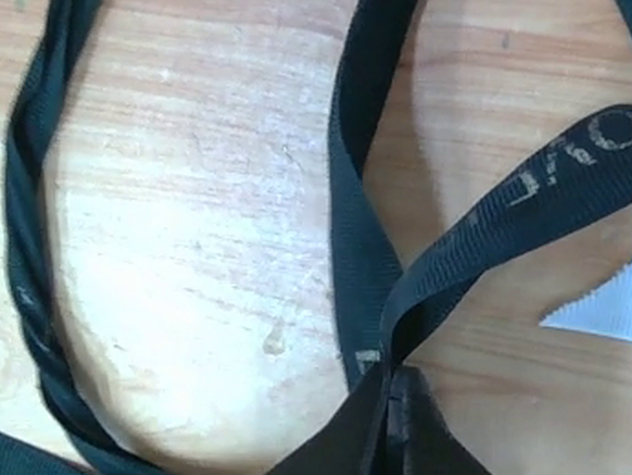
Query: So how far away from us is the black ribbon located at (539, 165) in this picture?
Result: Roughly 13.1cm.
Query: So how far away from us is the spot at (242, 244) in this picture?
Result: Roughly 16.6cm.
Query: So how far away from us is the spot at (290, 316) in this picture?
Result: Roughly 16.7cm.
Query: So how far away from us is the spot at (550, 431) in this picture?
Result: Roughly 15.5cm.
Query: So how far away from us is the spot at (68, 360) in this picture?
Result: Roughly 18.8cm.
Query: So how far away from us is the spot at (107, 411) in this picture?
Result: Roughly 18.8cm.
